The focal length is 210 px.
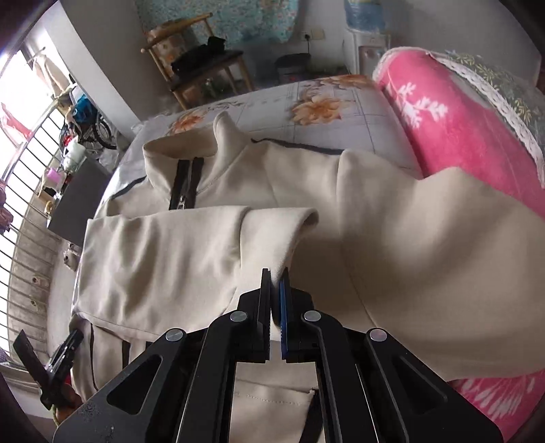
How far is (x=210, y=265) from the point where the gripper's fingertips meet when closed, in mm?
75

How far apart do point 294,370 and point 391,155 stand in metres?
0.251

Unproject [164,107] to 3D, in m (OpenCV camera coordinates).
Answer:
(-0.864, -0.878, 1.238)

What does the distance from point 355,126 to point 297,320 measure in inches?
10.60

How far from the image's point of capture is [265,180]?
0.228 metres

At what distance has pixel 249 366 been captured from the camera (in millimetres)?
152

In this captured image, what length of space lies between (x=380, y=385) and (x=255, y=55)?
1.693 metres

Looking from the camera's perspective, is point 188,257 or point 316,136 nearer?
point 188,257

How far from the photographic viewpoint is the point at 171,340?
61 millimetres

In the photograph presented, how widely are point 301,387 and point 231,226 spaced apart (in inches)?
5.90

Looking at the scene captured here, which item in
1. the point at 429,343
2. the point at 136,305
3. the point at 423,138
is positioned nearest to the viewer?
the point at 429,343

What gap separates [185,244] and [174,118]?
0.448m

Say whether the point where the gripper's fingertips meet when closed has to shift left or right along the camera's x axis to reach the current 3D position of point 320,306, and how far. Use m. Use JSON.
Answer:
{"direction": "right", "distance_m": 0.031}

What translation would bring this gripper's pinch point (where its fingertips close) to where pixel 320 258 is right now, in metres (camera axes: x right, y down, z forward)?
(0.034, -0.007, 0.041)

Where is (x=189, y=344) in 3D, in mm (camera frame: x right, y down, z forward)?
(-34, 46, 65)

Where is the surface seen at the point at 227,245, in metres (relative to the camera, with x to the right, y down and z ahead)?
(-0.042, 0.017, 0.168)

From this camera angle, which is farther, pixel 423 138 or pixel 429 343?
pixel 423 138

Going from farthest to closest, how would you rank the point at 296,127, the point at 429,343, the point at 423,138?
the point at 296,127, the point at 423,138, the point at 429,343

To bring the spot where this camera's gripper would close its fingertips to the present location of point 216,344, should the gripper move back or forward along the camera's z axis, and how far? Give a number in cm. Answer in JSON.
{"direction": "back", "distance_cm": 7.0}

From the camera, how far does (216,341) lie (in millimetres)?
61

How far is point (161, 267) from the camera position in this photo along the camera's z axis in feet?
0.612

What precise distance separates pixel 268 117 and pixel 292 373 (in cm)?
36.7

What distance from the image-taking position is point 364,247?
0.163 metres

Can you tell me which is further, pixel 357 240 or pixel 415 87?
pixel 415 87

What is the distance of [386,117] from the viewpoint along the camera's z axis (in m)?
0.252

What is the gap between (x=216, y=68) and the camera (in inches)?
30.80

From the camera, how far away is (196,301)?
0.171 meters
